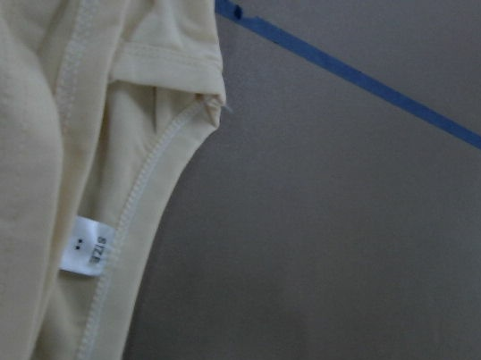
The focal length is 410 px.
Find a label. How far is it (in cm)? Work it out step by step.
Location: (86, 252)
Edges: (79, 274), (96, 222)
Size in the image = sqrt((96 - 79)**2 + (274 - 222)**2) = 55 px
Real size ~ 2.1 cm
Depth = focal length * real size / size in the image = 410 * 2.1 / 55 = 15.7 cm
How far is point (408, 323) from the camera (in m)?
0.235
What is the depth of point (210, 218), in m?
0.190
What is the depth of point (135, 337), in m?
0.167
